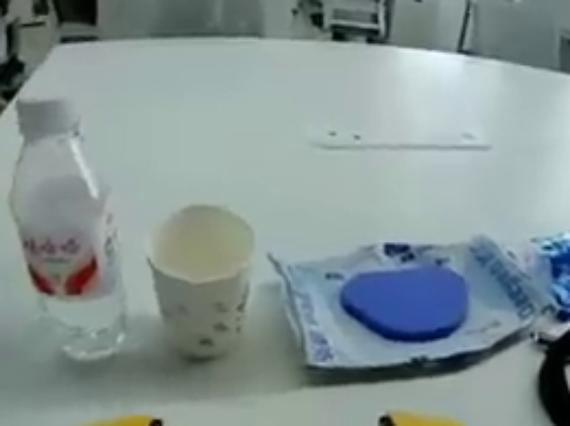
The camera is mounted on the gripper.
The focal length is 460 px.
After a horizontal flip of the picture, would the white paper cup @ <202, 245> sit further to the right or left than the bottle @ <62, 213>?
left
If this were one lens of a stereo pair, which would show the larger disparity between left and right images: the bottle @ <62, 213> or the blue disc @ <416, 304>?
the bottle
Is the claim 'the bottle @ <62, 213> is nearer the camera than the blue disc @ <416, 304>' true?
yes
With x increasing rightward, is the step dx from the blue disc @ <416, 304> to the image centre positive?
no
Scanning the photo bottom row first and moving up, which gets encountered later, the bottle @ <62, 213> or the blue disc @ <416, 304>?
the bottle
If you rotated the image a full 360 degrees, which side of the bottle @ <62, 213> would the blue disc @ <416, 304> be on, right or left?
right
